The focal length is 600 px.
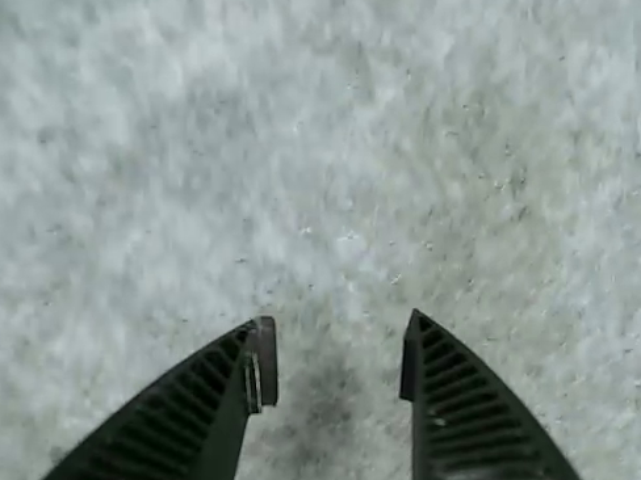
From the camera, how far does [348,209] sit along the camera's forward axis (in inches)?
5.68

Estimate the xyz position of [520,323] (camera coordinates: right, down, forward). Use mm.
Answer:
(55, 23, 167)

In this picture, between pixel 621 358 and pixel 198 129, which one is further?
pixel 621 358

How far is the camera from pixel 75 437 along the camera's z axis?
0.436 ft

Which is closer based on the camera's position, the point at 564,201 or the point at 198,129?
the point at 198,129

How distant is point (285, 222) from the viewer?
14.0 cm

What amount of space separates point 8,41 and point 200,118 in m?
0.04

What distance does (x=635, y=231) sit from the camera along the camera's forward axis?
17.5 centimetres

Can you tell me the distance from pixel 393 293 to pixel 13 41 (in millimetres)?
101

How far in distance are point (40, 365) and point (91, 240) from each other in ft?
0.10

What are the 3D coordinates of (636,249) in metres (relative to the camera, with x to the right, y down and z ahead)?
(0.091, 0.003, 0.176)

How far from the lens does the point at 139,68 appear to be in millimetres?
123

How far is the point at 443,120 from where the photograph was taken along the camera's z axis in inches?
5.83

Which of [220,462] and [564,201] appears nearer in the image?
[220,462]

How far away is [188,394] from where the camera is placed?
0.10 meters

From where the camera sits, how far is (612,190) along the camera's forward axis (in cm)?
16.9
